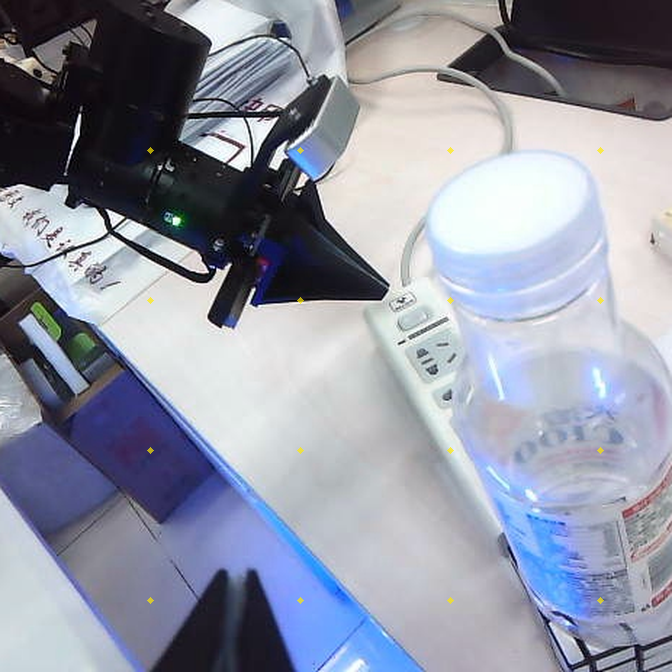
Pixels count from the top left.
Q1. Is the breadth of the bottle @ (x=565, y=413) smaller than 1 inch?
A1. No

